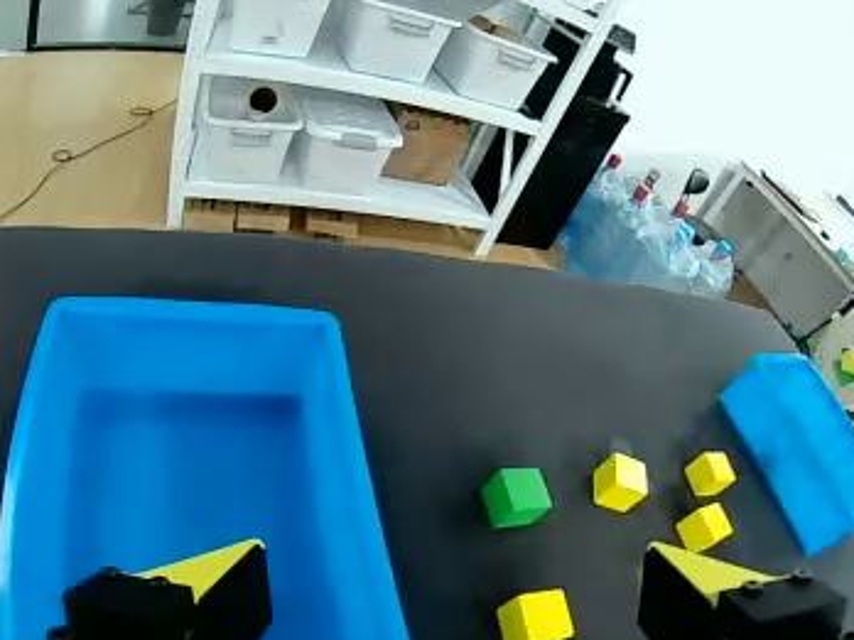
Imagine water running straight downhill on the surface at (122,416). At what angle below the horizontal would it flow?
1°
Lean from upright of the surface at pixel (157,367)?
3°
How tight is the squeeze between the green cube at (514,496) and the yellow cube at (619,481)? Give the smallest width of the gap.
6.5 centimetres
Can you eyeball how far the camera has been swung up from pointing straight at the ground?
51°
